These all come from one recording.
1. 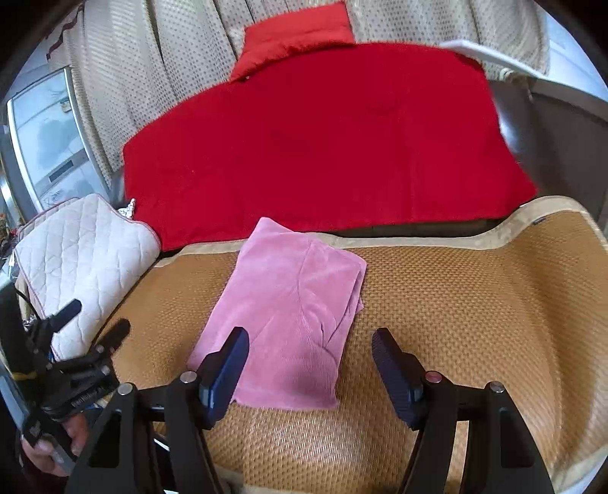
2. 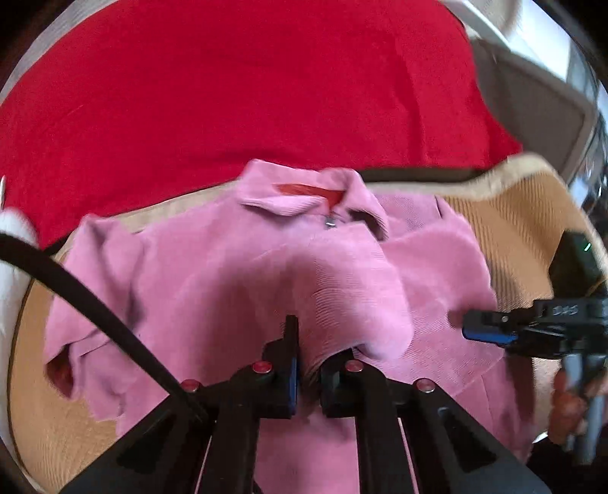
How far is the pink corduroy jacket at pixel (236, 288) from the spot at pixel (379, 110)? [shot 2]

321mm

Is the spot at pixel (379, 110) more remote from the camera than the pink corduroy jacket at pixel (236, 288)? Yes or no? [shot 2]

yes

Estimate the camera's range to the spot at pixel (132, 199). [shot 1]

727mm

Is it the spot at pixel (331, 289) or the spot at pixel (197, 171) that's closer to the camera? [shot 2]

the spot at pixel (331, 289)

